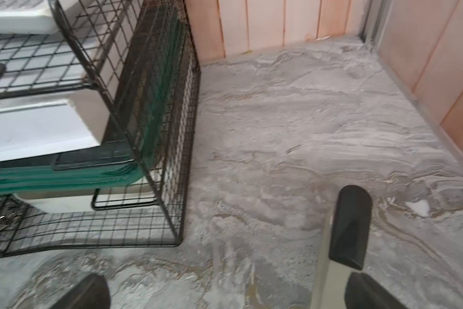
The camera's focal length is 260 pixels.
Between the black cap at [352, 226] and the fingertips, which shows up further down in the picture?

In the picture, the fingertips appear further down.

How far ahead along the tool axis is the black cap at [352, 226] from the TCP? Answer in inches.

I'd say 3.9 inches.

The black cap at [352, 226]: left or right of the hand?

I'm going with right.

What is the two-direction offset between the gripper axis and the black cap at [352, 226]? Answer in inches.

Shift 3.9 inches right and 2.6 inches down.

